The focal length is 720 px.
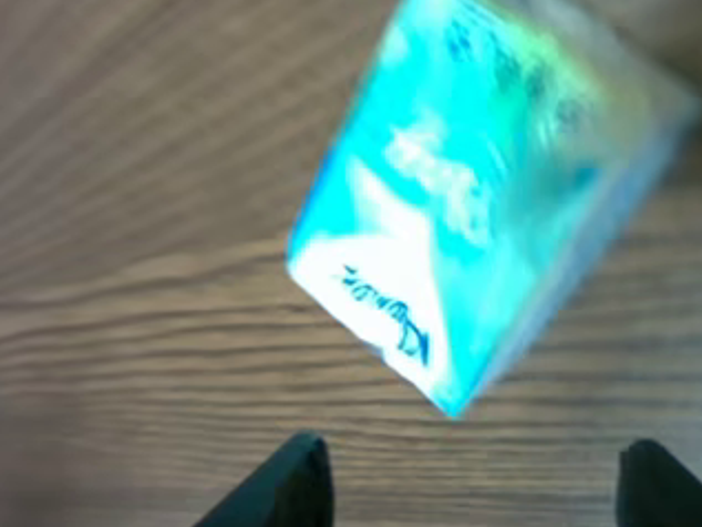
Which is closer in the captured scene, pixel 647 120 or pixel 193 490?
pixel 647 120

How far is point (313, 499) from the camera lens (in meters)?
0.09

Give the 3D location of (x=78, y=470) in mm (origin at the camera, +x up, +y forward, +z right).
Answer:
(-72, 279, -93)

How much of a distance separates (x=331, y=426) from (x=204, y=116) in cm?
8.8

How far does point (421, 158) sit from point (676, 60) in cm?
5.0

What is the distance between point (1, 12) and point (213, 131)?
85mm

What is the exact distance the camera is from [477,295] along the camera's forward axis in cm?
12.6

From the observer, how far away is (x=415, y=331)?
13.7 centimetres

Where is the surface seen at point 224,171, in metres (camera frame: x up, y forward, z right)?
(0.024, 0.193, -0.032)

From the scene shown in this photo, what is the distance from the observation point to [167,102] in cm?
19.8

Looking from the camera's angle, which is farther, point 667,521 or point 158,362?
point 158,362

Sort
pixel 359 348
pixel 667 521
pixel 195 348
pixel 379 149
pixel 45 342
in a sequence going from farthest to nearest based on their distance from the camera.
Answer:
pixel 45 342 → pixel 195 348 → pixel 359 348 → pixel 379 149 → pixel 667 521

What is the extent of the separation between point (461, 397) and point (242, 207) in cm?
8.5

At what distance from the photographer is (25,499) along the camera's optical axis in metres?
0.31

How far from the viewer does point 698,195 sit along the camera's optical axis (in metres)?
0.12

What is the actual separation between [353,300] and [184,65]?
0.278 ft

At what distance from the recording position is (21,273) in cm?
26.1

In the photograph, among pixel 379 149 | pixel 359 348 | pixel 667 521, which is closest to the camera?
pixel 667 521

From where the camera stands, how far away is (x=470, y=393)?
136 millimetres

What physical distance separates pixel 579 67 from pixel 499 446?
0.10m

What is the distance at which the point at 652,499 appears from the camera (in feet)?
0.24

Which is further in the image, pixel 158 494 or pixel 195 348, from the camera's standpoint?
pixel 158 494

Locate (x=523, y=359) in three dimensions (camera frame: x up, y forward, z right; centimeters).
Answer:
(-2.2, 15.9, 3.9)
